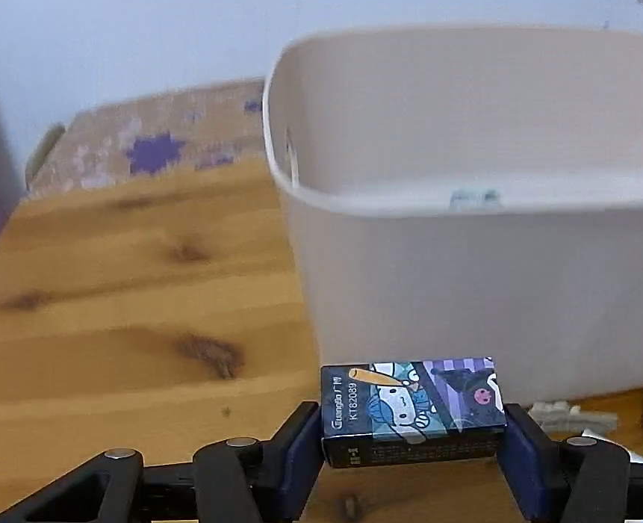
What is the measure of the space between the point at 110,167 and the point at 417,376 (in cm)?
40.3

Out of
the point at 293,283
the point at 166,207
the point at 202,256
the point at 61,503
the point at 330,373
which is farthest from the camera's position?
the point at 166,207

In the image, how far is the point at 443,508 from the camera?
0.201 meters

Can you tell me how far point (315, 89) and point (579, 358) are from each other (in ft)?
0.687

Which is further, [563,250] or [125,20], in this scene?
[125,20]

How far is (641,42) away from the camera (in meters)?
0.308

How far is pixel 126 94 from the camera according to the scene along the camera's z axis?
59.7cm

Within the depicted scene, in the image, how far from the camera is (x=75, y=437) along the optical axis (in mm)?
246

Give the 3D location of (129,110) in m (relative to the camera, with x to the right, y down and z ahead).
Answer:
(-0.214, -0.165, 0.574)

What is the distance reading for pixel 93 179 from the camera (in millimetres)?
451

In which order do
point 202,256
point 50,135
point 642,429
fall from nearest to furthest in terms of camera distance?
point 642,429
point 202,256
point 50,135

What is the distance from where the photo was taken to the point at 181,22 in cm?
55.5

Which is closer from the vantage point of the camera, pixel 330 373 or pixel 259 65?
pixel 330 373

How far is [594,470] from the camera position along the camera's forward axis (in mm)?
84

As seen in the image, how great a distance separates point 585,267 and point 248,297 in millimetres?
196

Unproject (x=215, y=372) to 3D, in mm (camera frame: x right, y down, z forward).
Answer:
(-54, 54, 272)

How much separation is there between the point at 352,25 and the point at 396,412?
532 millimetres

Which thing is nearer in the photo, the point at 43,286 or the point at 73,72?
the point at 43,286

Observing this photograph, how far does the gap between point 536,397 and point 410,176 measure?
0.186 metres

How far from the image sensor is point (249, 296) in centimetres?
31.5

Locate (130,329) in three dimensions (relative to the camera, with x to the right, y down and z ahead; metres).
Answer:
(-0.109, 0.037, 0.302)

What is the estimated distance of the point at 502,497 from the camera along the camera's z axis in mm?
201

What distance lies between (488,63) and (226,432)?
10.18 inches
